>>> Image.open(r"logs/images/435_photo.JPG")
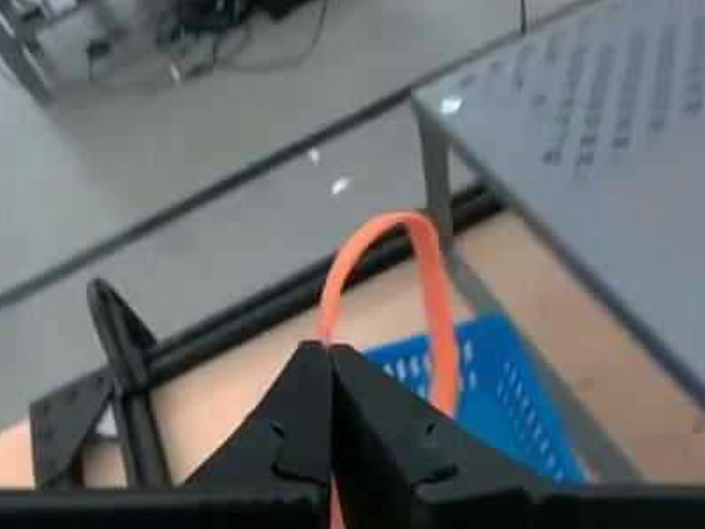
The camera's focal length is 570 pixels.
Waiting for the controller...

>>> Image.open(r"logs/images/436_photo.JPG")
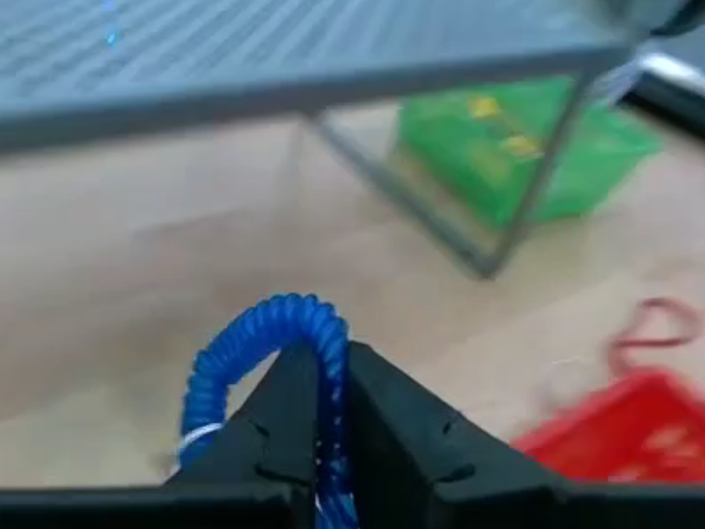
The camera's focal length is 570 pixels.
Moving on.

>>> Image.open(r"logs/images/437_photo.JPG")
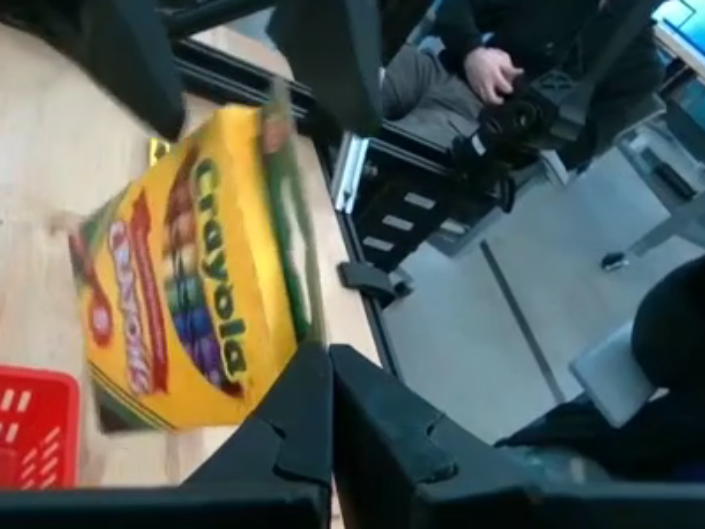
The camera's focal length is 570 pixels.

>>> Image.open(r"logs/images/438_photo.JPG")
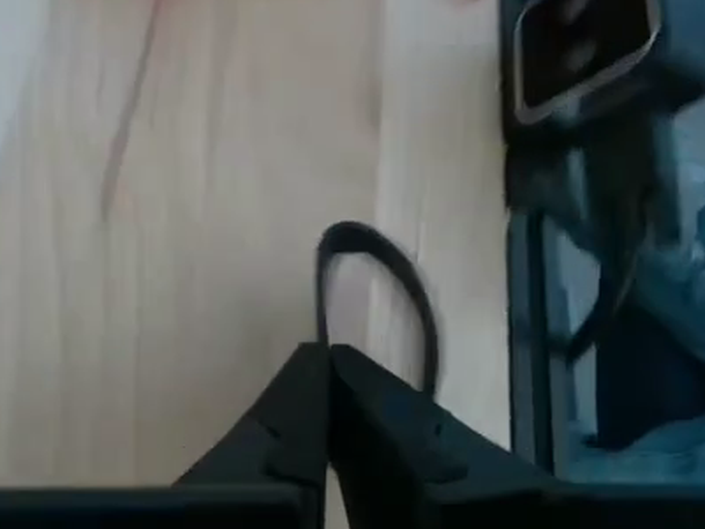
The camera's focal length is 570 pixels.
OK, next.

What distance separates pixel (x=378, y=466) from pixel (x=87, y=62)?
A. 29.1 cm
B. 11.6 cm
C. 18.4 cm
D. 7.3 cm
B
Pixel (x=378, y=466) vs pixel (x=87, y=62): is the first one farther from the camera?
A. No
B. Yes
A
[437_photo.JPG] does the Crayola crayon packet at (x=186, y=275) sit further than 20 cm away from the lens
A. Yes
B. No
B
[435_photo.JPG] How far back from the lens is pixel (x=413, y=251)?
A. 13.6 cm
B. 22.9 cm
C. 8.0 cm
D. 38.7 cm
D
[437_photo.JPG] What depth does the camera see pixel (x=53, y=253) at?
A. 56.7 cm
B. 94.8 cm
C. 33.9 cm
C
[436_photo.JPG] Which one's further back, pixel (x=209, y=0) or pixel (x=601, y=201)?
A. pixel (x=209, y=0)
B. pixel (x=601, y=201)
B
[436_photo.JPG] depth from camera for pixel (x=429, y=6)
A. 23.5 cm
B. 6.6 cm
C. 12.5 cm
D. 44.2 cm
A
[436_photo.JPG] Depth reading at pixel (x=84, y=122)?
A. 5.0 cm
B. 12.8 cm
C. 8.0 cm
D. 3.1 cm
B
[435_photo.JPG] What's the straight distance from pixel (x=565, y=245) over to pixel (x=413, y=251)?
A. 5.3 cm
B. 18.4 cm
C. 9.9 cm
B
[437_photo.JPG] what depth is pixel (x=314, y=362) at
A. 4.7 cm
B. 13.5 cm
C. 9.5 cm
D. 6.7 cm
C
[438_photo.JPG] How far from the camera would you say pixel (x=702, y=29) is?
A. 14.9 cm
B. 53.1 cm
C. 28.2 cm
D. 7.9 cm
A
